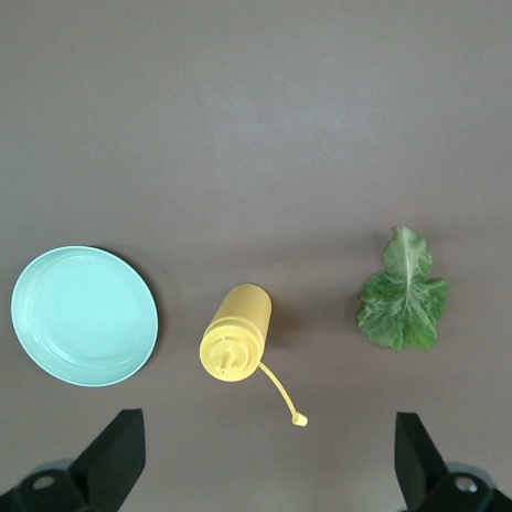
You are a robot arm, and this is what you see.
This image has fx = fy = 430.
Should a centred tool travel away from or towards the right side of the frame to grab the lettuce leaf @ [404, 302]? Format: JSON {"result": "towards"}
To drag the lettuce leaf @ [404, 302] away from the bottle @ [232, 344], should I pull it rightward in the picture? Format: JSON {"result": "yes"}
